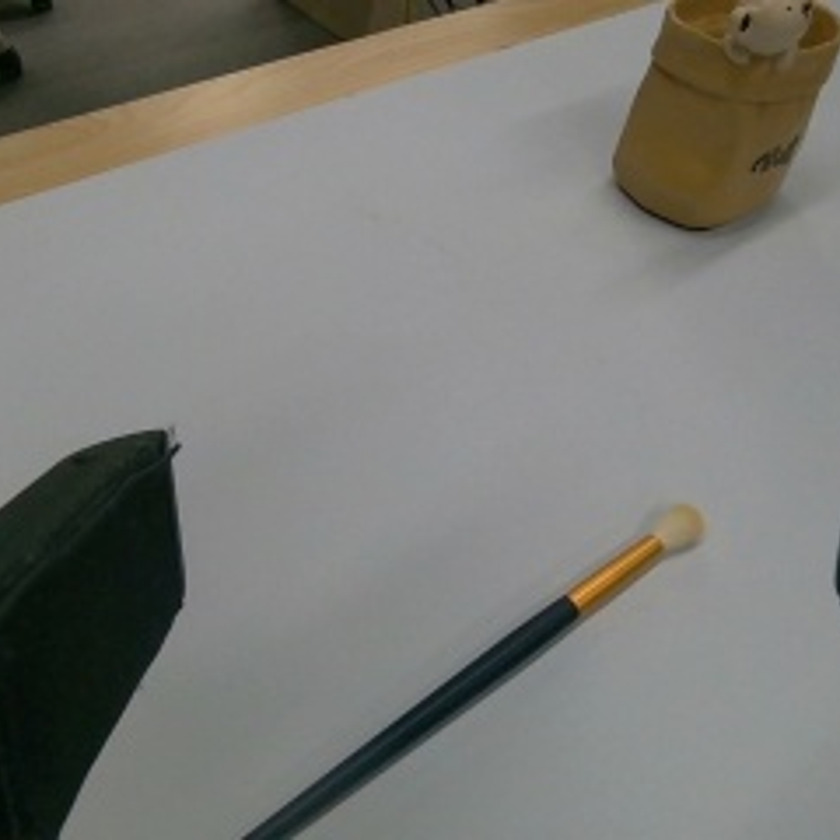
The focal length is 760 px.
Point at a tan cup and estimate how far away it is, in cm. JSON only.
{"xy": [722, 113], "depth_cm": 30.1}
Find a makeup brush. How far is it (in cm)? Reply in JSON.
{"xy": [673, 533], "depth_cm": 23.1}
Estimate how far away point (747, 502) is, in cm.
24.5
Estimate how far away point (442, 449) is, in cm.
25.4
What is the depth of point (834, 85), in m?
0.44
